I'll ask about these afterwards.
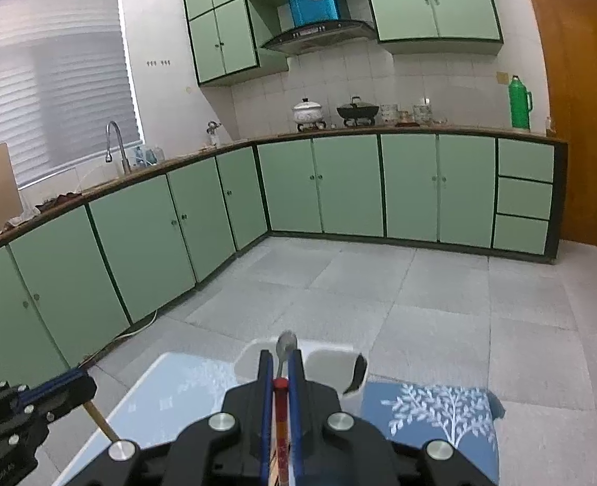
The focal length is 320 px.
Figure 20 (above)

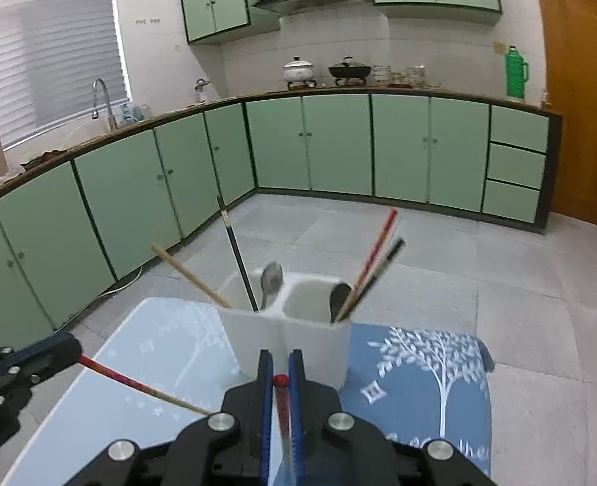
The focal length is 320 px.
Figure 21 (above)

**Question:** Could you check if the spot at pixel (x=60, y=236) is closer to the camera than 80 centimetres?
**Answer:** nope

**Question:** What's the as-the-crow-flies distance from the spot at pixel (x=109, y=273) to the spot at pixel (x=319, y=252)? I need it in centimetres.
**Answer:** 109.2

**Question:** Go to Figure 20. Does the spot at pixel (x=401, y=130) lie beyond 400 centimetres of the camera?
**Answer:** nope

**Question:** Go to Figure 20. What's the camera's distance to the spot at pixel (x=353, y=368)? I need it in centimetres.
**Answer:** 33.8

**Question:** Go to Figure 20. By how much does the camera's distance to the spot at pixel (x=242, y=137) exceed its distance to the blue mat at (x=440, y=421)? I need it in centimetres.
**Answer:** 259.1

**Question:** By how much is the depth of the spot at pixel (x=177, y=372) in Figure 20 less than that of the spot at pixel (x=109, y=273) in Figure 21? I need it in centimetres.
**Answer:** 91.4

